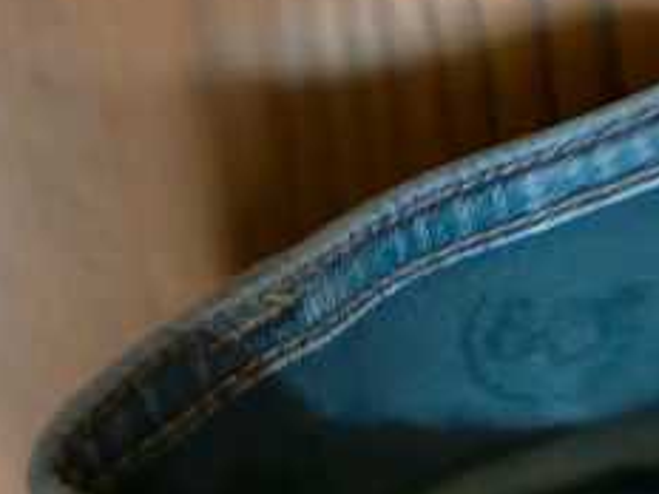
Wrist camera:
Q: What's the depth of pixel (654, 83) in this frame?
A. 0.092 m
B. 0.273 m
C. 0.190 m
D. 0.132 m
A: D
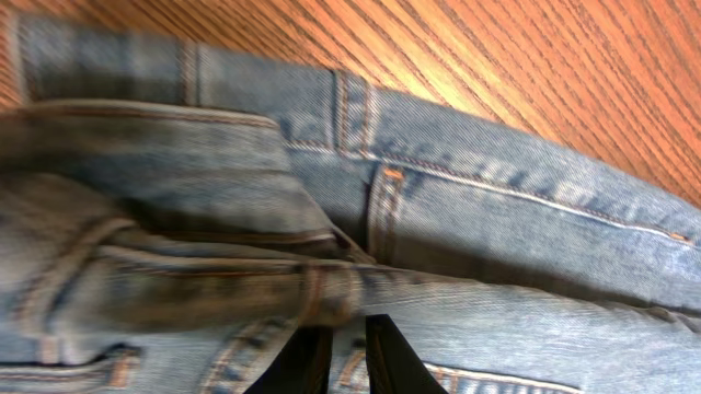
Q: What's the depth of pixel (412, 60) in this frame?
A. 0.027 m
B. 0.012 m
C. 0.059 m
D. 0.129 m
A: D
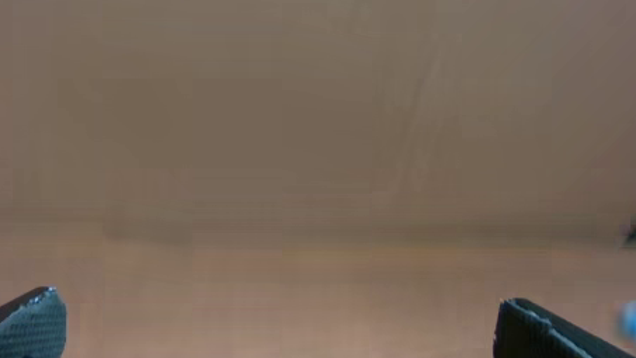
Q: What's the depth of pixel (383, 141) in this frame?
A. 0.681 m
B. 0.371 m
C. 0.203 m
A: A
